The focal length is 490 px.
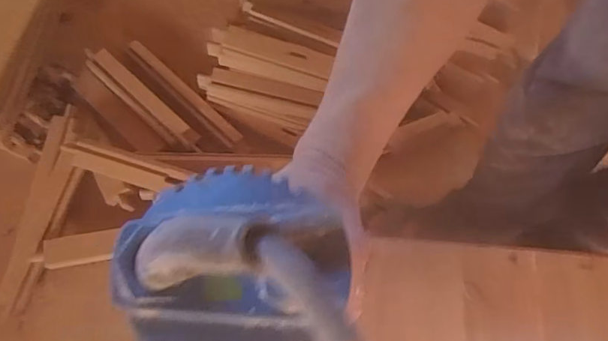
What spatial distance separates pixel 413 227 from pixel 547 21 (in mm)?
812

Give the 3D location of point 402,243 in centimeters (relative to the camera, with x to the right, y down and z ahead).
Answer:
(7.2, 5.4, 35.8)

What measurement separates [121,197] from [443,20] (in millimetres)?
788

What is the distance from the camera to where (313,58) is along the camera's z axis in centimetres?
93.5

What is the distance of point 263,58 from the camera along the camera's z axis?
0.936 meters

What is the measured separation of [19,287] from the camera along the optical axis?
0.936m

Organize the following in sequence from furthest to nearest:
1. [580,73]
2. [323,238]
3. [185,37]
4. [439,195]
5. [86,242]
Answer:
1. [185,37]
2. [439,195]
3. [86,242]
4. [580,73]
5. [323,238]

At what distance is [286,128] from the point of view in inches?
40.32

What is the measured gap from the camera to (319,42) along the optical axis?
953 millimetres

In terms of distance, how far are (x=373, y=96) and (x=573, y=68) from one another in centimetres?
33.2

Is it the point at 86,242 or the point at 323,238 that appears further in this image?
the point at 86,242

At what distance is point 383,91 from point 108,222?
2.536 ft

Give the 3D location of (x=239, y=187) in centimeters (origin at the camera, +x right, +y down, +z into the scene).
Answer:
(-2.2, 0.6, 16.5)

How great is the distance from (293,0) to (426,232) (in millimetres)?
669

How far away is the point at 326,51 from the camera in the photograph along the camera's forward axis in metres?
0.948

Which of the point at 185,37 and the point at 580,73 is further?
the point at 185,37

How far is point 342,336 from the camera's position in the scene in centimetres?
9.1

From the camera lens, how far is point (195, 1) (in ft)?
3.962

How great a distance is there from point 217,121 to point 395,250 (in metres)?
0.725

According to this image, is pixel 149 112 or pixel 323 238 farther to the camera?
pixel 149 112

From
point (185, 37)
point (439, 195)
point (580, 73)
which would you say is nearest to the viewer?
point (580, 73)

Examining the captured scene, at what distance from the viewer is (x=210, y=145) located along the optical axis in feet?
3.288

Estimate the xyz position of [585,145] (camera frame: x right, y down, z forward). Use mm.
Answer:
(358, -32, 618)
